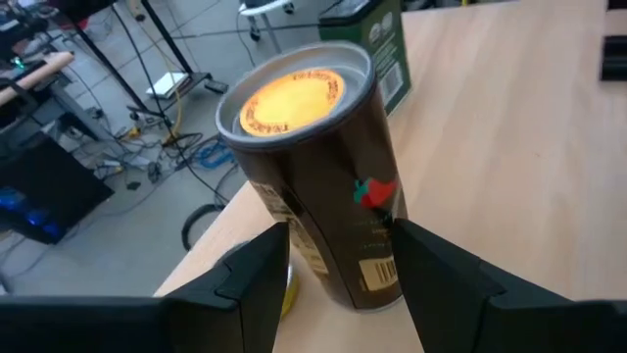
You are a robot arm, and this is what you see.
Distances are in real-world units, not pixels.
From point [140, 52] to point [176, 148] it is 1.5 meters.
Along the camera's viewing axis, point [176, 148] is 2.1 meters out.
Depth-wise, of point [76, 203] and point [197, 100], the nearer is point [76, 203].
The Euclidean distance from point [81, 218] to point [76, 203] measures 0.1 meters.
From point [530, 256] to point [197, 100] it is 2.7 meters.
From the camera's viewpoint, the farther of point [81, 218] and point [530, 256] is point [81, 218].
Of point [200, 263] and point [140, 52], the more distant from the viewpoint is point [140, 52].
